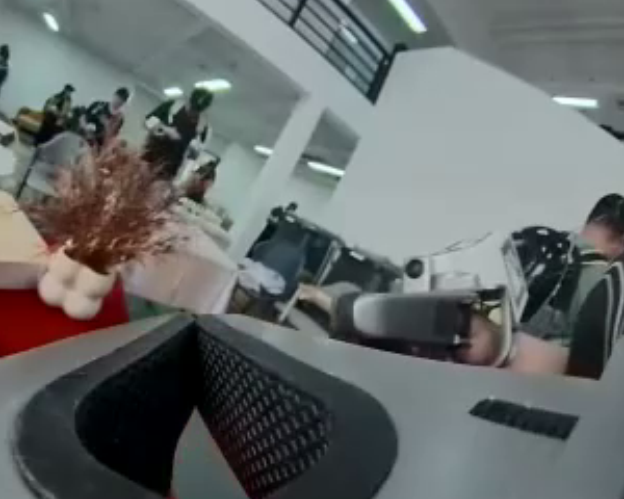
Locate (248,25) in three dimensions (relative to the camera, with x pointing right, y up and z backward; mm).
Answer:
(-455, 2056, -2428)

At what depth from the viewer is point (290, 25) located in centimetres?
283.2

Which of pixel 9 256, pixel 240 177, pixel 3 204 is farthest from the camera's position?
pixel 240 177

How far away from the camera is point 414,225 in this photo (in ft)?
10.016

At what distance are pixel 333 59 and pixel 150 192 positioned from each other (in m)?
3.870

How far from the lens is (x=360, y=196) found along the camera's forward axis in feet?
11.539

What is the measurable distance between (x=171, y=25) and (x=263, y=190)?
2.325 m

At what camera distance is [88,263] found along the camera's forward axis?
0.335 metres

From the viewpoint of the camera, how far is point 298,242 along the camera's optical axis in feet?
9.692

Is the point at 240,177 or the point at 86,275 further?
the point at 240,177

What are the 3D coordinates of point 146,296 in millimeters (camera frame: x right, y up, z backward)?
(-705, -241, -1292)

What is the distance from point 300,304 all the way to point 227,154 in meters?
3.942

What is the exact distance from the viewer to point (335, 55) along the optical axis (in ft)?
11.353

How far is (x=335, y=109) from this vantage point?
3.465m

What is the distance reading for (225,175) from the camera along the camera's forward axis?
17.554 ft

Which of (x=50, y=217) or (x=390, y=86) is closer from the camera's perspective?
(x=50, y=217)

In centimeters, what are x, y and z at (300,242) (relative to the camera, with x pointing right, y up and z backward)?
(-9.9, 6.3, -293.9)

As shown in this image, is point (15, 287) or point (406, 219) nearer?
point (15, 287)

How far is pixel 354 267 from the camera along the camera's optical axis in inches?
104.46

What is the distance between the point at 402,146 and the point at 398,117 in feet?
1.350

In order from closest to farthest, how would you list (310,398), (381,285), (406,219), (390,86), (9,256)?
(310,398)
(9,256)
(381,285)
(406,219)
(390,86)

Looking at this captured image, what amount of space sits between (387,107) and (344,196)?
1203mm

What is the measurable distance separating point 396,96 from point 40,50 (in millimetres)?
5659
